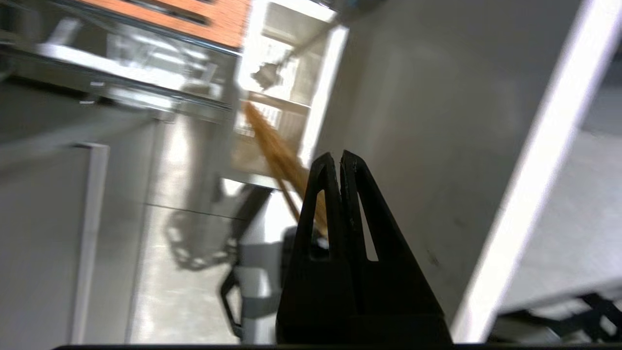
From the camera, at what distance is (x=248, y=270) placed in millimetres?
789

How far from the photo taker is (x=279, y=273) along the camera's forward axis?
2.640ft

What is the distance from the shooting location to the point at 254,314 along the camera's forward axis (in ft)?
2.746
